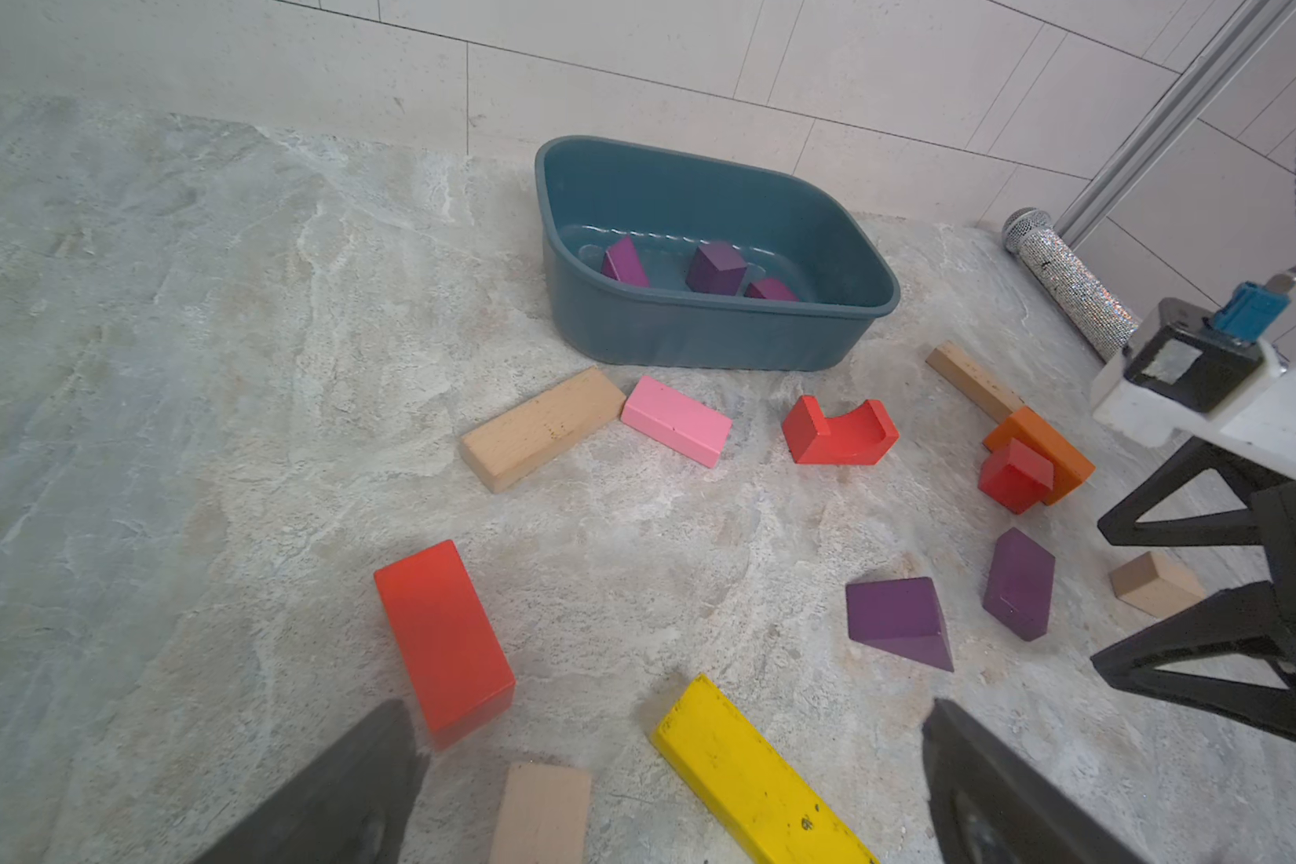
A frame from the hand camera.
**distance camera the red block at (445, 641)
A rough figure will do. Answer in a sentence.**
The red block at (445, 641) sits about 195 mm away.

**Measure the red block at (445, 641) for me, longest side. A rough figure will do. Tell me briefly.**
Approximately 65 mm.

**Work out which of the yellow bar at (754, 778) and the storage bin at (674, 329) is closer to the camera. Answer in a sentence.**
It looks like the yellow bar is nearer.

